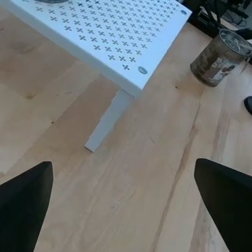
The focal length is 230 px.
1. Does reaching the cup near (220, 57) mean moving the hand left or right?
right
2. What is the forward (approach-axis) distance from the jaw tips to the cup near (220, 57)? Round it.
about 37 centimetres
